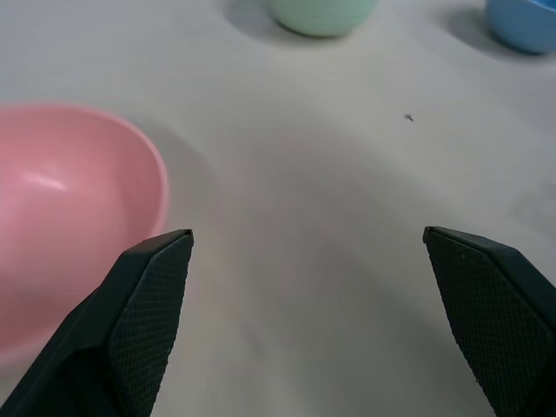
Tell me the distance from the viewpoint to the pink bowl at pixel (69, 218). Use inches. 8.1
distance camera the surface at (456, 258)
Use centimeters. 8.5
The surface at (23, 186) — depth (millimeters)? 207
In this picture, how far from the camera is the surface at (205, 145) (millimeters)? 253
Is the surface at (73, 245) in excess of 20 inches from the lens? No
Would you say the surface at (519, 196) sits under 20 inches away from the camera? Yes
